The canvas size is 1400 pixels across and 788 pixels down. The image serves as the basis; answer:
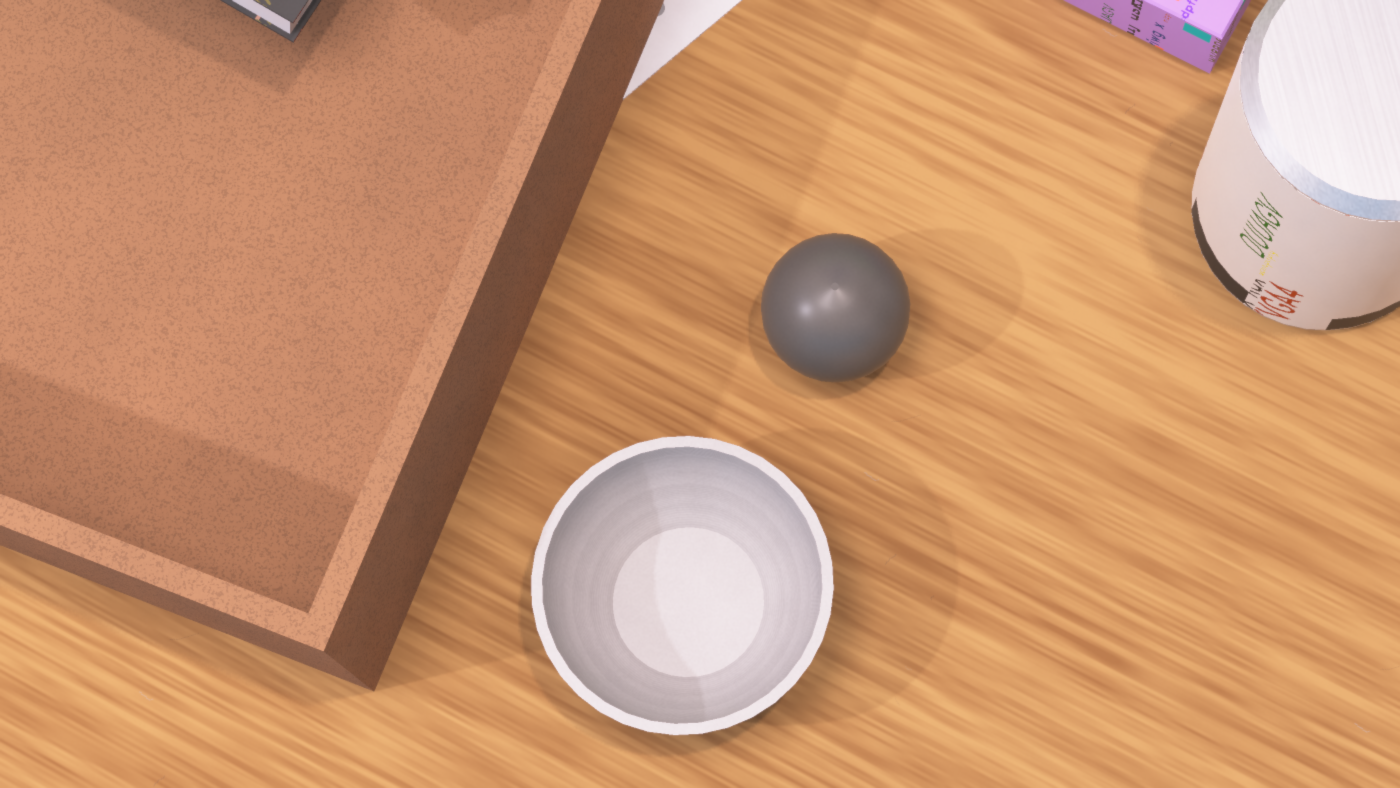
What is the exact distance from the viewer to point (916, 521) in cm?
76.3

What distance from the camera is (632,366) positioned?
30.68 inches

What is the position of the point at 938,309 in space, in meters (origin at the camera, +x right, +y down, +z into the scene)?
(0.070, -0.025, 0.778)

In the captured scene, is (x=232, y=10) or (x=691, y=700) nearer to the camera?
(x=691, y=700)

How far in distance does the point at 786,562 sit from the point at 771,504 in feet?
0.057

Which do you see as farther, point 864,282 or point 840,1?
point 840,1

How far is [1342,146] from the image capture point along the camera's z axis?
669 mm

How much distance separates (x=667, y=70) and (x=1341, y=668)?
265 mm

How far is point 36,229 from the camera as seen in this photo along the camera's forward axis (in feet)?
2.616

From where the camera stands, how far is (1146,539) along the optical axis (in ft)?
2.486

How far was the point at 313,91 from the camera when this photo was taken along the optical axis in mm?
803

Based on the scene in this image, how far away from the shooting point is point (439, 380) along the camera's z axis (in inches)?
27.71

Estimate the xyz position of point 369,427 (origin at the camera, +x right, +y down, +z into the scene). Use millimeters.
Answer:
(-97, 10, 776)

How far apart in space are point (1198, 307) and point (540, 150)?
0.201 metres

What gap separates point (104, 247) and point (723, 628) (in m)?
0.220

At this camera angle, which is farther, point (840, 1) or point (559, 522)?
point (840, 1)

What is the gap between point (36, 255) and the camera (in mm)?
795

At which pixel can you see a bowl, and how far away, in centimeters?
(682,585), 75.8 centimeters
